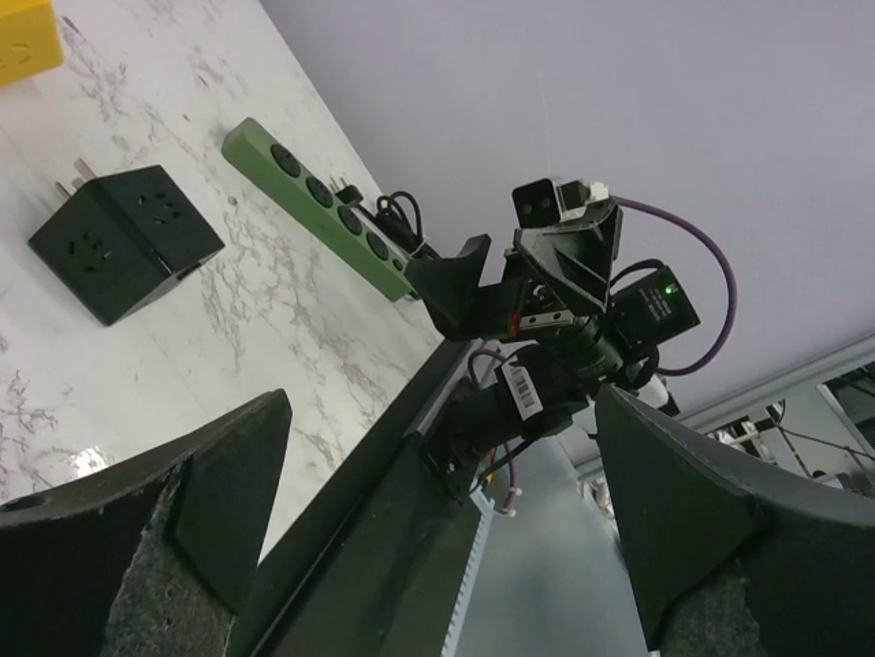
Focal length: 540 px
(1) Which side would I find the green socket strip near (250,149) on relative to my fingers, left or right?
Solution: left
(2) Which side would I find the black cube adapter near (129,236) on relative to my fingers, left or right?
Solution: left
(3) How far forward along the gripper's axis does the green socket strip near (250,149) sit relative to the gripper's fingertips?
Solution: 0.347 metres
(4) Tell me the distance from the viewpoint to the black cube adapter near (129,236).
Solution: 0.269 metres
